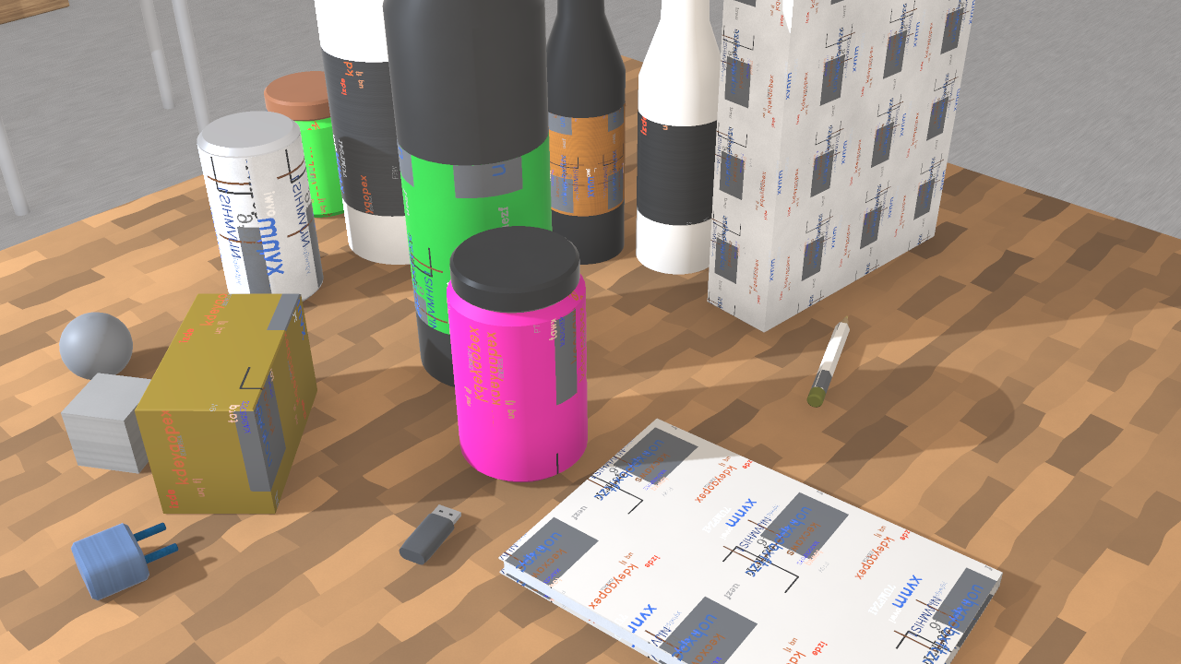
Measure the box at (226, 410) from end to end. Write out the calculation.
Actual size ≈ 13.1 cm
Opposite edges: (226, 294), (226, 513)
Apparent size = 513 - 294 = 219 px
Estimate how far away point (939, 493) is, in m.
0.659
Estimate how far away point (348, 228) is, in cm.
88.0
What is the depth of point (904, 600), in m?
0.579
